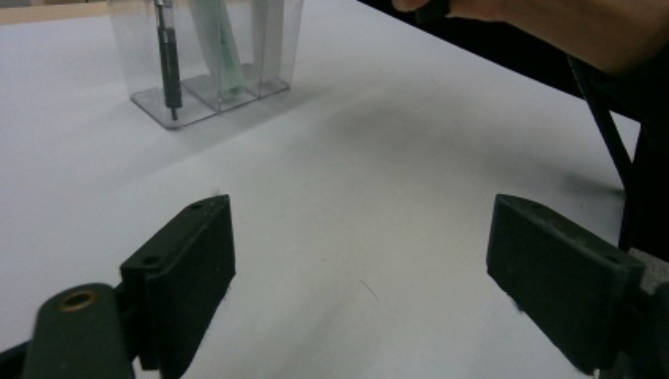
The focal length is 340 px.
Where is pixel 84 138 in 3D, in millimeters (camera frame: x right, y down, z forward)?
(-162, -34, 220)

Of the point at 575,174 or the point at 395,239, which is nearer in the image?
the point at 395,239

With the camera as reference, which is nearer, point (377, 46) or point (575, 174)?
point (575, 174)

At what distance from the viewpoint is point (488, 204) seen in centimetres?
25.7

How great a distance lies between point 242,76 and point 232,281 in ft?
0.543

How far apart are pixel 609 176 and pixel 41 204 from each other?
1.467 feet

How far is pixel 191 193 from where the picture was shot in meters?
0.205

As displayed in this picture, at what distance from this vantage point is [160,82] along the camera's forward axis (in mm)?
222

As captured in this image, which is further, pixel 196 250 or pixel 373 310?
pixel 373 310

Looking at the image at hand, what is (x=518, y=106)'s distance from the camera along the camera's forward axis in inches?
15.92

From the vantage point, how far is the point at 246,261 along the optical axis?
0.179 m

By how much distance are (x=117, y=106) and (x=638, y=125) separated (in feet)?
1.883

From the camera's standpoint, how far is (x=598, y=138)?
15.25 inches

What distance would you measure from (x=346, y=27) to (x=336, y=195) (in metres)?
0.348

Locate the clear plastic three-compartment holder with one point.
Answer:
(205, 87)

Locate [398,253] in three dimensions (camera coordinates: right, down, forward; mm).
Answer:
(38, 38, 205)

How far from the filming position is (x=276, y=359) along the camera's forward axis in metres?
0.147

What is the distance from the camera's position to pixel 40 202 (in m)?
0.179
